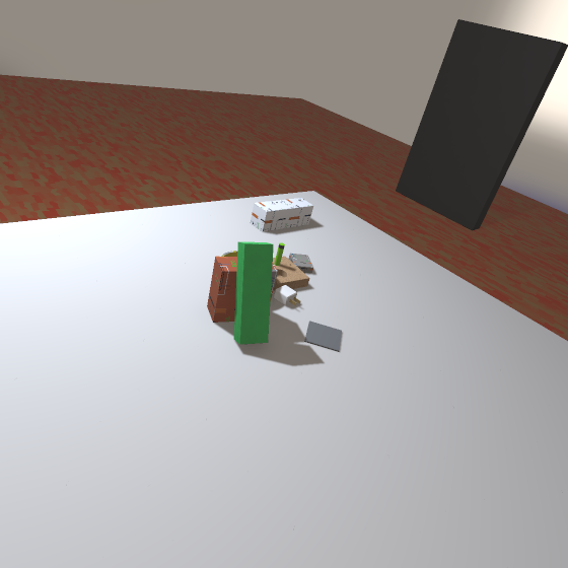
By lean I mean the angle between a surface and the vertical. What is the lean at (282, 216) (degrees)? 0
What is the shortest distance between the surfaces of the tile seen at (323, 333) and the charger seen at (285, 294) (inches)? 1.6
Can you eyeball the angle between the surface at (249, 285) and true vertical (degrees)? 24
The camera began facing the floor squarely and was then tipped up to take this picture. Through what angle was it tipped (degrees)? 59
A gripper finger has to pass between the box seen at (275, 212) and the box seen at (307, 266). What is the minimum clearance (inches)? 5.1
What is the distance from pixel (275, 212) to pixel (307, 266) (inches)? 7.7
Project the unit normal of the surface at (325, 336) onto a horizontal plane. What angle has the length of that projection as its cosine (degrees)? 90
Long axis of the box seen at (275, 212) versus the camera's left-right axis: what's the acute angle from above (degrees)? 40
